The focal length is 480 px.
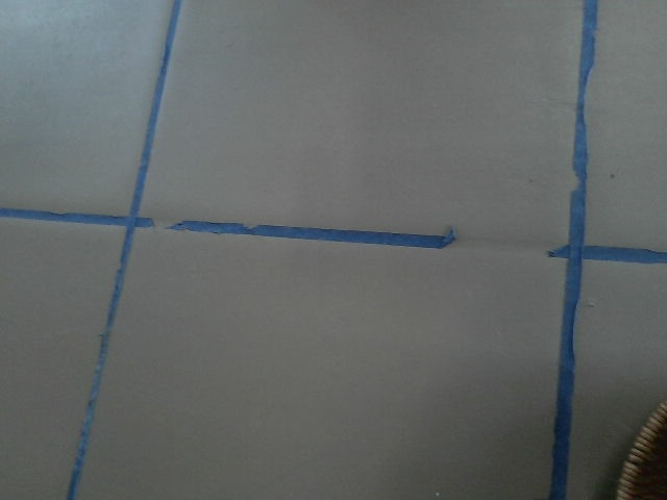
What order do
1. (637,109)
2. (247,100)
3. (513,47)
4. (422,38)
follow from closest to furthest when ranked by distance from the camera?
1. (637,109)
2. (513,47)
3. (422,38)
4. (247,100)

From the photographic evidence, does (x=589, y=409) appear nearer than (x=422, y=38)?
Yes

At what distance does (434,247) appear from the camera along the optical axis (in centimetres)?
37.6

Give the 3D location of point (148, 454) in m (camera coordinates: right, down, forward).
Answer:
(-0.161, 0.179, 0.417)

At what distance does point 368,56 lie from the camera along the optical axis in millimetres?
428

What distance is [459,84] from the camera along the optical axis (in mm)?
396

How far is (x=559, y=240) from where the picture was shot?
13.72 inches

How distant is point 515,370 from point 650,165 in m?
0.174

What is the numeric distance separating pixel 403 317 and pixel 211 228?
19.5 centimetres

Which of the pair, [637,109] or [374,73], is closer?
[637,109]

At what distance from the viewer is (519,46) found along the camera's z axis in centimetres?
38.7

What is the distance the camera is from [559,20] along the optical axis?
38.1cm

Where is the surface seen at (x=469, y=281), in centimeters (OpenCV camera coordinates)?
(10.1, 2.5, 36.2)

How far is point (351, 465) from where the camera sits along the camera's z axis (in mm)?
362

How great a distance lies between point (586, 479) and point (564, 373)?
0.222ft

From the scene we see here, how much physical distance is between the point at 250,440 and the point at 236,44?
1.214ft

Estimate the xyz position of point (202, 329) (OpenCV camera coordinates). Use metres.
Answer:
(-0.117, 0.072, 0.425)

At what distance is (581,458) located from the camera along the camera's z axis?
31.7 centimetres

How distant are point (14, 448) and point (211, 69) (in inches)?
16.45

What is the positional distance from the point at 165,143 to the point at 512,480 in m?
0.421

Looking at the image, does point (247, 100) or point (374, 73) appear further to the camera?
point (247, 100)

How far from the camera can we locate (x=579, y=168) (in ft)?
1.162

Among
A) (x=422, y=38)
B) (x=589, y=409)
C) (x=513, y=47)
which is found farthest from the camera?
(x=422, y=38)
